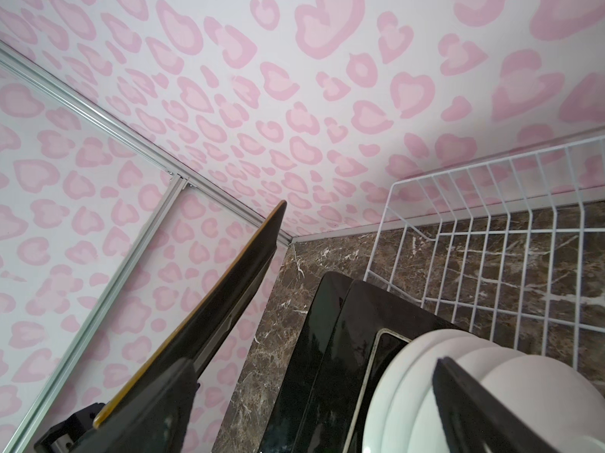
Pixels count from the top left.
Q1. For point (396, 243) and point (211, 69), whose distance to the camera is larger? Use a full sentence.
A1. Of the pair point (396, 243) and point (211, 69), the one farther out is point (396, 243).

Q2. For point (575, 50) and point (181, 126), which is farther from the camera? Use a full sentence.
A2. In terms of distance to the camera, between point (575, 50) and point (181, 126) the larger belongs to point (181, 126).

Q3. Where along the depth axis is point (257, 113), counting from the camera, in millimetres? Use a full sentence.
A3. The depth of point (257, 113) is 484 millimeters.

Q4. Is the separation between point (543, 376) and the camera under 90 millimeters?
A4. no

Q5. How far into the scene is point (470, 321), counting from the camera, in millimetres? Use a full sentence.
A5. The depth of point (470, 321) is 365 millimeters.

